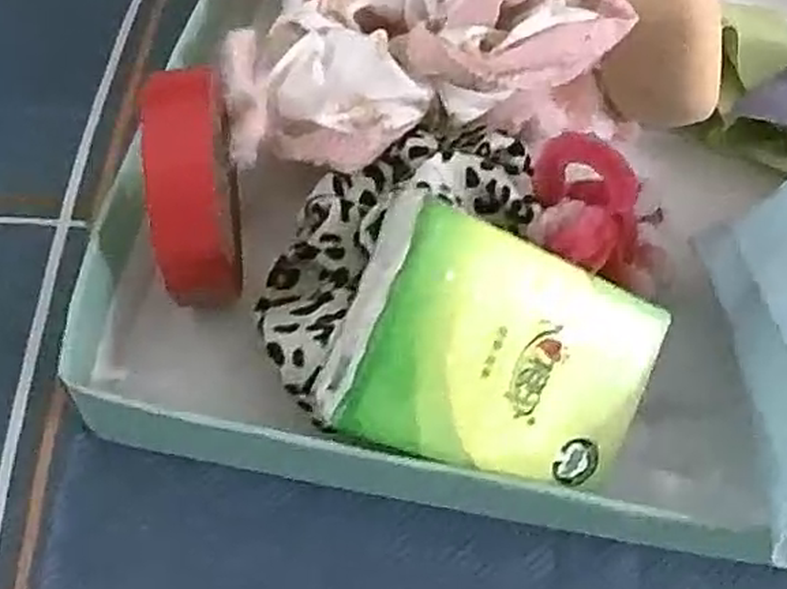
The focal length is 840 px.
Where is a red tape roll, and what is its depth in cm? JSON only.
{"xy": [191, 190], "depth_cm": 17.2}
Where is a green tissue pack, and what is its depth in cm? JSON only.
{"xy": [479, 349], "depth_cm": 15.5}
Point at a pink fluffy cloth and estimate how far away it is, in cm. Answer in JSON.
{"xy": [486, 11], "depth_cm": 18.7}
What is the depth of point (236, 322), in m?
0.21
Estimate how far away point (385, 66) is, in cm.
19.1
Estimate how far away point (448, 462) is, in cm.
16.4
